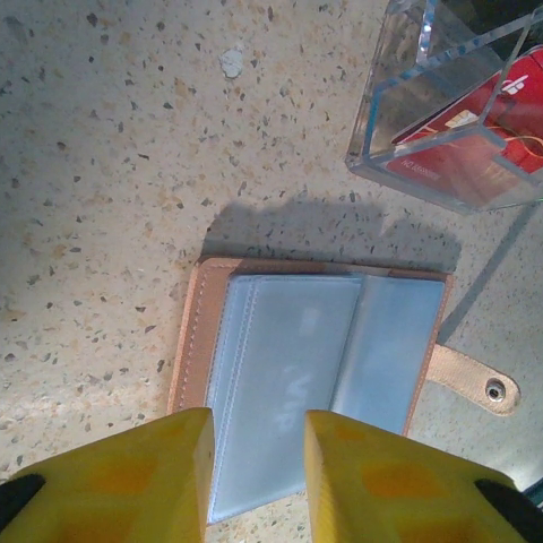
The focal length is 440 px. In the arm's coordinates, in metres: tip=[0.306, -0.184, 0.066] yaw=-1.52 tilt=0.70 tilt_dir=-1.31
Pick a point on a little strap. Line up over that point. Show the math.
Little strap: pixel (473, 386)
Going straight down, the gripper lands at: (143, 337)
Error right in the picture: about 0.167 m
Error up in the picture: about -0.073 m
Picture right, in the arm's axes = (cos(yaw), sin(yaw)) = (cos(-1.52), sin(-1.52)) = (0.051, -0.999)
Picture up, in the arm's axes = (-sin(yaw), cos(yaw)) = (0.999, 0.051)
Move = error right * picture right + error up * picture up = 0.167 * (0.051, -0.999) + (-0.073) * (0.999, 0.051) = (-0.064, -0.171) m
Goal = tip + move = (0.306, -0.184) + (-0.064, -0.171) = (0.242, -0.355) m
Length of the move = sqrt((-0.064)^2 + (-0.171)^2) = 0.183 m
Lined up before moving (within 0.02 m)? 0.183 >= 0.02, so no
